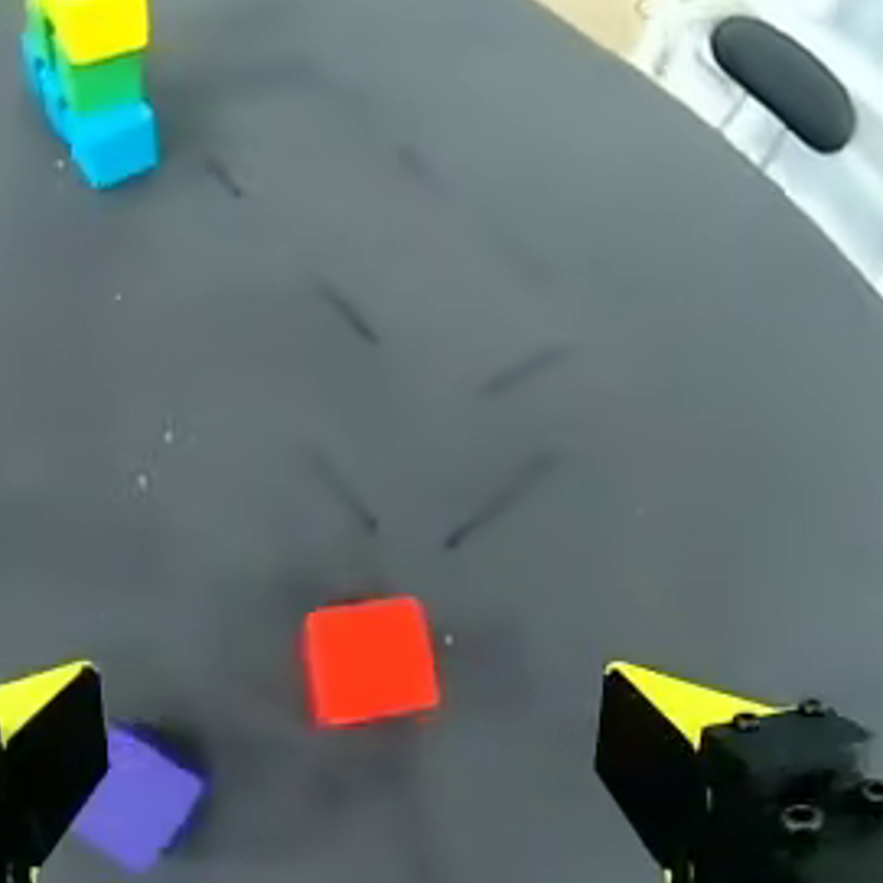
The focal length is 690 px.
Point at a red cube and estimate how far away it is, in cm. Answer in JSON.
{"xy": [366, 650], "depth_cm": 16.9}
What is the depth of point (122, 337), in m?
0.236
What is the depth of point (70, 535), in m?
0.200
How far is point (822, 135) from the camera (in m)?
0.892
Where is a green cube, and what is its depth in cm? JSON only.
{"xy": [105, 83], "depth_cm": 23.6}
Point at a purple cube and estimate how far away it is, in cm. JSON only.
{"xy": [141, 806], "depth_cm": 14.1}
